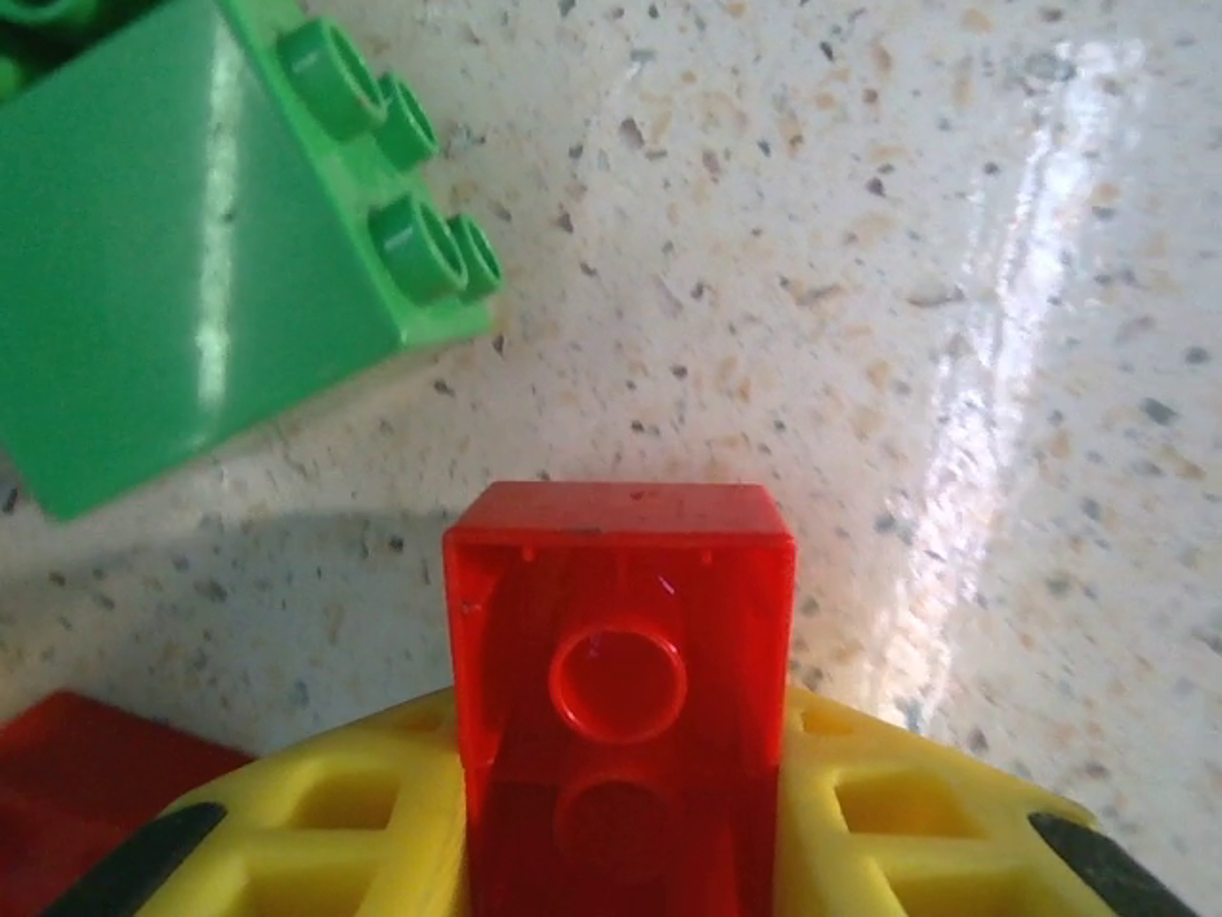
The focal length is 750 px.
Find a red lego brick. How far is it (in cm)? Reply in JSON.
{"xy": [621, 612], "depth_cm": 6.5}
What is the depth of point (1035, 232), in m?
0.085
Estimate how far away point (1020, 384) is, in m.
0.088
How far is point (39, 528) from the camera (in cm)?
10.2
